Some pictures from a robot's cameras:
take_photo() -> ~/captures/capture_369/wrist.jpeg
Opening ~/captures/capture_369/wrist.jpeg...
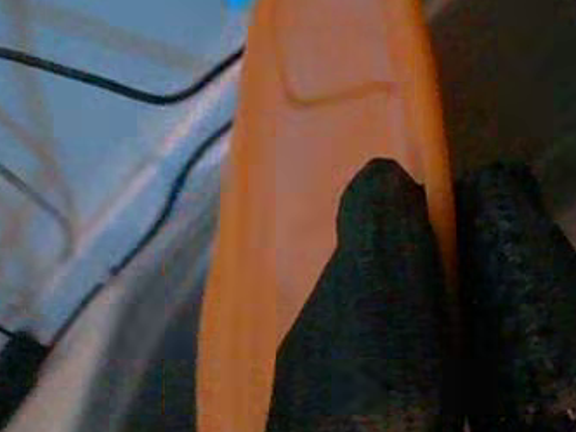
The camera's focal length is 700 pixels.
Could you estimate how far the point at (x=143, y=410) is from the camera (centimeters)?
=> 39.8 centimetres
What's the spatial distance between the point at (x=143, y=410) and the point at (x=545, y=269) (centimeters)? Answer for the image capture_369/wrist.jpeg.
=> 36.0 centimetres
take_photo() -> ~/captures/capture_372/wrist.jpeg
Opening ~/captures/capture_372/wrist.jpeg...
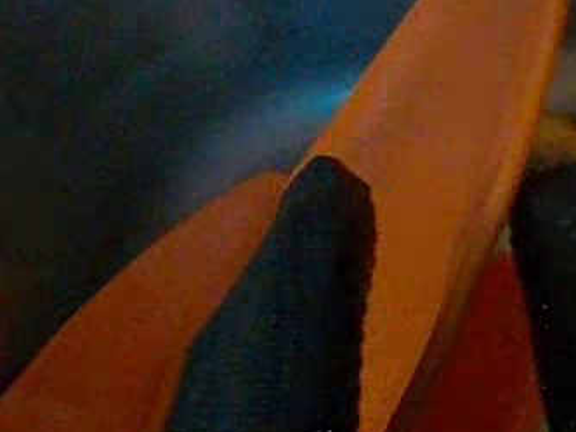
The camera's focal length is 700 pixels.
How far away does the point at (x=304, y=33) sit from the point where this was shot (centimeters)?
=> 36.4 centimetres
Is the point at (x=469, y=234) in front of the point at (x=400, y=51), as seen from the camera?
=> yes
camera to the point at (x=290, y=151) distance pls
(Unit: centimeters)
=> 37.5 centimetres
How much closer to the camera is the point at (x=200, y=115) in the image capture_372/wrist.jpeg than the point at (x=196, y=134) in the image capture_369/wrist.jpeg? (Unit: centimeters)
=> 10.9 centimetres
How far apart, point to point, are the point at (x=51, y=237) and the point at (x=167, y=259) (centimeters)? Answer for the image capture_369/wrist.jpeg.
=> 12.8 centimetres
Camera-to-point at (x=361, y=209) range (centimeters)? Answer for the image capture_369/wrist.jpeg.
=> 7.8 centimetres
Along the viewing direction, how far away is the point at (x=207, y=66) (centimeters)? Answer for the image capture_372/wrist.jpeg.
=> 36.5 centimetres
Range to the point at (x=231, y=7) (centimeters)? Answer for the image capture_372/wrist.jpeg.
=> 35.4 centimetres
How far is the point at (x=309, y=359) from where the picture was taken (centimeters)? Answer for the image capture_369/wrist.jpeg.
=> 6.6 centimetres
